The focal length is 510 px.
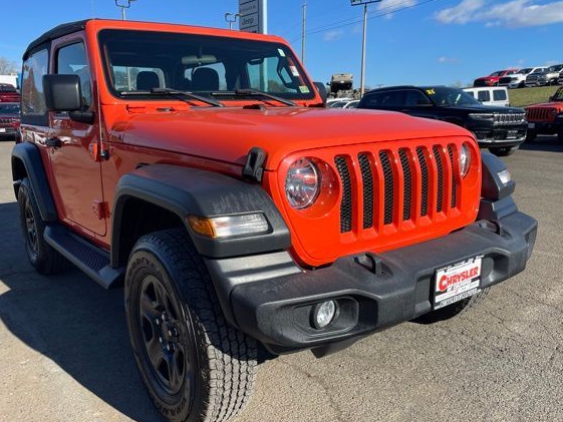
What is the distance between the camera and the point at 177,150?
2448 mm

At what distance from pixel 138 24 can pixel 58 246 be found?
168 cm

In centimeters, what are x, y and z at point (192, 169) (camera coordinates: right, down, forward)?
(-41, -19, 232)

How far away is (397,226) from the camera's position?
7.82 feet

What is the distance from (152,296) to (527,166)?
1051 centimetres

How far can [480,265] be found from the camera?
2.44 m

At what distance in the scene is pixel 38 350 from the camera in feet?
10.4

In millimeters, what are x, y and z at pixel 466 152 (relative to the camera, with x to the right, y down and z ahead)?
(1021, -321, 2820)

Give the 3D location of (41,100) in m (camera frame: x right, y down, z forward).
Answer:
(-1.96, -0.90, 4.14)

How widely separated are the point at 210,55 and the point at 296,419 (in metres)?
2.47

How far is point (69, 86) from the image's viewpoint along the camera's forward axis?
2913 mm

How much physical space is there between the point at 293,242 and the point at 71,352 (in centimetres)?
187

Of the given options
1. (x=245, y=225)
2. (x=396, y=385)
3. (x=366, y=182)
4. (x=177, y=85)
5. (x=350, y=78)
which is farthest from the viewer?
(x=350, y=78)

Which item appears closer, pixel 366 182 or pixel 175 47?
pixel 366 182

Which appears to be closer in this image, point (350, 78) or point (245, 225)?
point (245, 225)

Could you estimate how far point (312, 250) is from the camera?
2.13m

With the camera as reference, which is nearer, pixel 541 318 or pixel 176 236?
pixel 176 236

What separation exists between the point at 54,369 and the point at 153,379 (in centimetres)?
79

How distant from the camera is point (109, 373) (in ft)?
9.44

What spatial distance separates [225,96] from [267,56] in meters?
0.66

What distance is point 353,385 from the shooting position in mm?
2703

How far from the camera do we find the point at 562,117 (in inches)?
580

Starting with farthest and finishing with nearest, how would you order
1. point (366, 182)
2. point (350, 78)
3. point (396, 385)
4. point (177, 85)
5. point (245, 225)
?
point (350, 78) > point (177, 85) > point (396, 385) > point (366, 182) > point (245, 225)
